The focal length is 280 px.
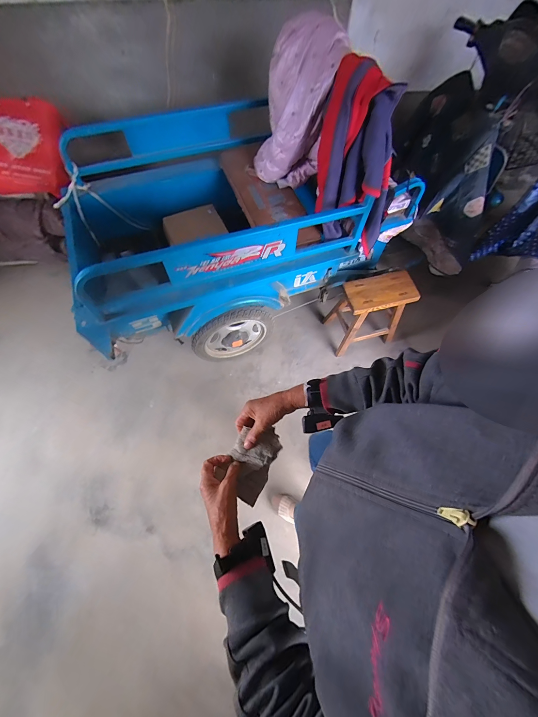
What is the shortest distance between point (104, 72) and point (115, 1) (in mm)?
252

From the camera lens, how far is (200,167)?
4.519 ft

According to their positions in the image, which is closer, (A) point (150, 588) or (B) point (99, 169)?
(A) point (150, 588)

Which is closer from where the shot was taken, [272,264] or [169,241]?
[272,264]

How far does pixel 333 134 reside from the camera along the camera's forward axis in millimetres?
905

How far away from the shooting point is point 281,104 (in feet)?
3.479

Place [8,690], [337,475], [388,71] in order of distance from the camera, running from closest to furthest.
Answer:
[337,475], [8,690], [388,71]

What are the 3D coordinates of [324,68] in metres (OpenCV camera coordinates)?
(0.174, -0.911, 0.882)

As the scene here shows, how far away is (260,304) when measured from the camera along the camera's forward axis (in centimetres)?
120.4

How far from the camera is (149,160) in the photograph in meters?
1.317

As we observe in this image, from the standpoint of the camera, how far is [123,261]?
2.713 feet

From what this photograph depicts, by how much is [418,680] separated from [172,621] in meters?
1.340

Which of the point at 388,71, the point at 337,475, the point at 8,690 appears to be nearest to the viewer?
the point at 337,475

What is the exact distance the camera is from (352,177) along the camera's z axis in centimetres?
93.9

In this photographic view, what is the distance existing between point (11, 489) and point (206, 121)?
187.2 cm

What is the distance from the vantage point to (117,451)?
1.340m

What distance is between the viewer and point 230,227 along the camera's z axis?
5.261 feet

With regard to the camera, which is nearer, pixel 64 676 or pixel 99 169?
pixel 64 676

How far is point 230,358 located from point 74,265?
794 millimetres

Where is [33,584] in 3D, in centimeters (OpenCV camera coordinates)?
(-93.0, 89.6, 111.3)

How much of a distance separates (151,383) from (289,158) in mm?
1214

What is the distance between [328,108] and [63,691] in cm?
216.3

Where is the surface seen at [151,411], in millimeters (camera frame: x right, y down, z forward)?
(-589, 267, 1417)
